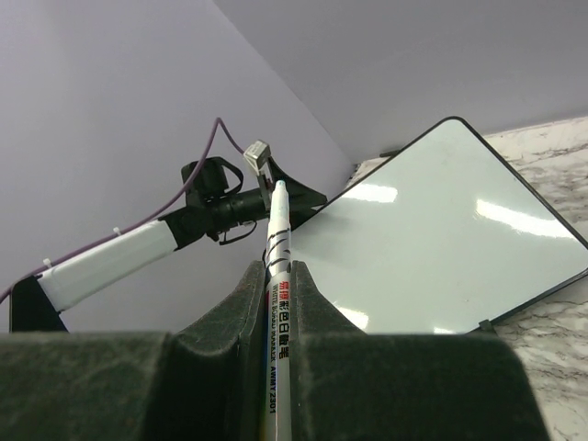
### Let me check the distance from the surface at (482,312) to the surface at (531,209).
15.1 centimeters

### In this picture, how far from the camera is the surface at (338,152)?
108.7 centimeters

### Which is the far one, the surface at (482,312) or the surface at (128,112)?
the surface at (128,112)

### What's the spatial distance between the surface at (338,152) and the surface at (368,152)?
9.7 centimeters

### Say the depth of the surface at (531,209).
46.6 centimeters

